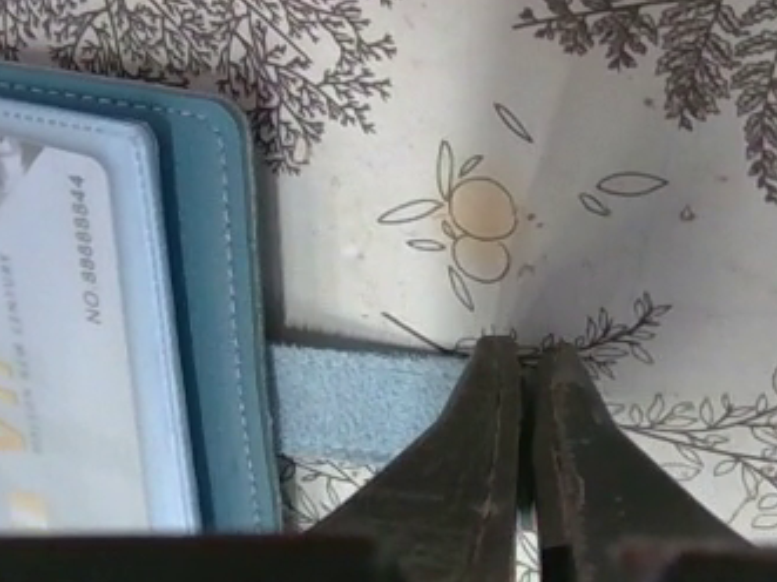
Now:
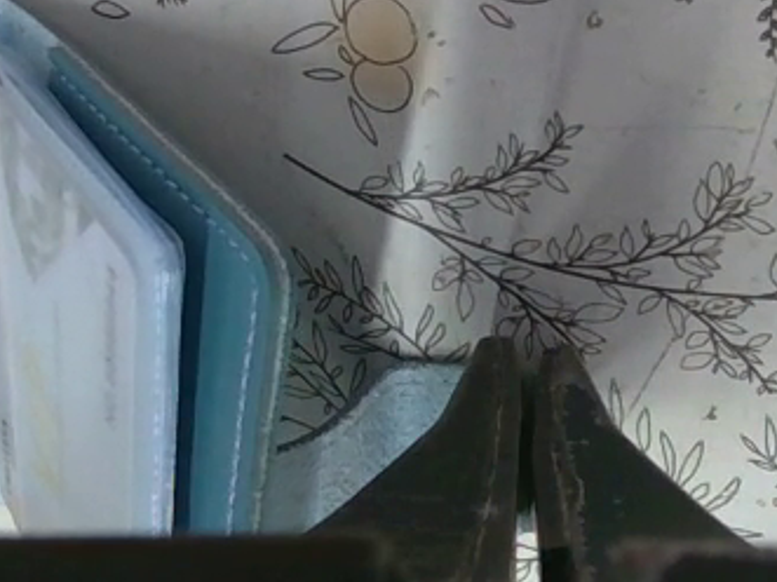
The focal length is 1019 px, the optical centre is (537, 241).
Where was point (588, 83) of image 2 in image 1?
[677, 268]
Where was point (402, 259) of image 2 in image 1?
hidden
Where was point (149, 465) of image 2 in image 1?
out of view
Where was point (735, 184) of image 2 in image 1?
out of view
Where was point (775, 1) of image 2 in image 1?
out of view
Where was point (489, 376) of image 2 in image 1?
on the gripper
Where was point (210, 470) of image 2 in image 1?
out of view
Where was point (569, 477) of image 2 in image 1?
on the gripper
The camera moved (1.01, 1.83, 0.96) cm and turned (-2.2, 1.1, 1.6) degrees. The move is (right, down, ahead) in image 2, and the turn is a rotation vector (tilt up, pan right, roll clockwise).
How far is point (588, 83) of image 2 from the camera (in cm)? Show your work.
Same point in image 1: (677, 268)
Lens distortion: small
Corrected for the turn = (677, 268) rotated by (2.2, -1.1, -1.6) degrees = (657, 225)
Parallax in y = 225 - 83 = 142 px
Pixels from centre = 225 - 241 = -16 px
Depth = (focal length × move down - pixels from centre × move ahead) / parallax = (1019 × 1.83 - (-16) × 0.96) / 142 = (1864.77 - (-15.36)) / 142 = 1880.13 / 142 = 13.2 cm
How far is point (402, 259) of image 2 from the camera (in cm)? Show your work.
Same point in image 1: hidden, so can't triangulate
Estimated depth ≈ 15.1 cm
